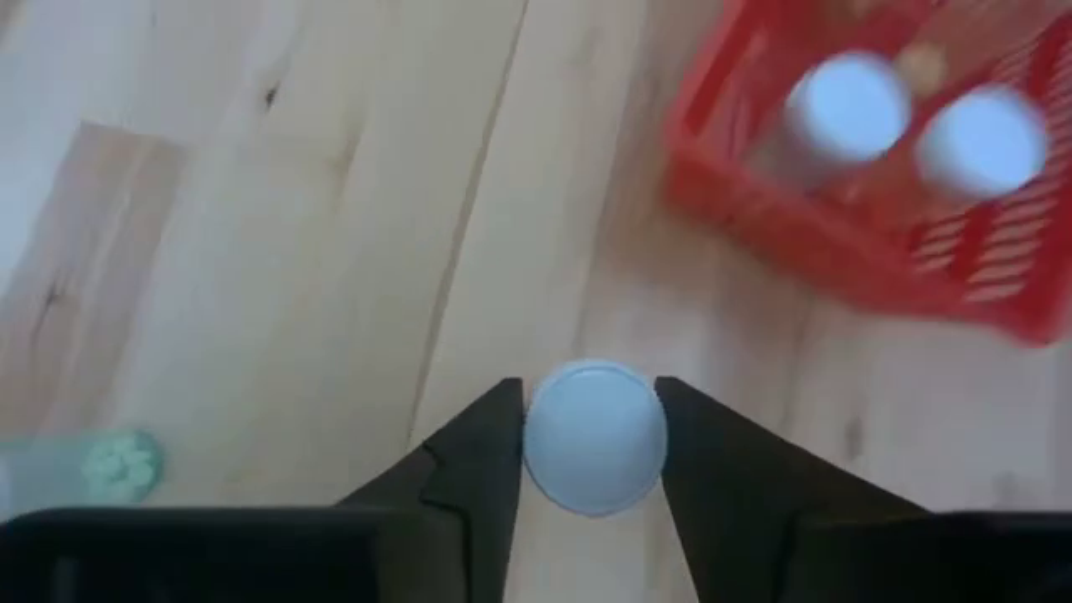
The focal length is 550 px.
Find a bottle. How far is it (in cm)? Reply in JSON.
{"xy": [595, 438], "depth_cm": 9.4}
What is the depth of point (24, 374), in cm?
16.6
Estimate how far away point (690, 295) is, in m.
0.189
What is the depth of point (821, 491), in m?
0.061
